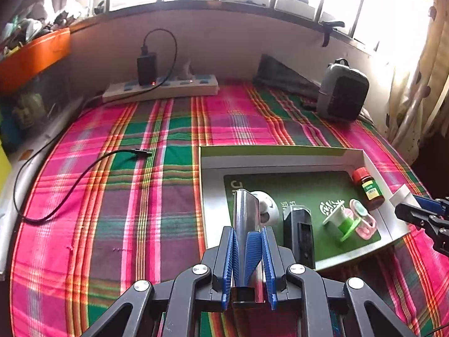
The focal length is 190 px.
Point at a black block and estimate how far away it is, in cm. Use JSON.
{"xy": [299, 236], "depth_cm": 16.1}
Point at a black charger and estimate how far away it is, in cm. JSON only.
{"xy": [146, 67], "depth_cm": 30.1}
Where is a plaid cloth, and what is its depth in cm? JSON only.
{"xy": [121, 207], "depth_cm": 17.4}
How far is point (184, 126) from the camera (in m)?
0.279
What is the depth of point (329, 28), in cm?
37.5
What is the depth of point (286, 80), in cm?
45.1
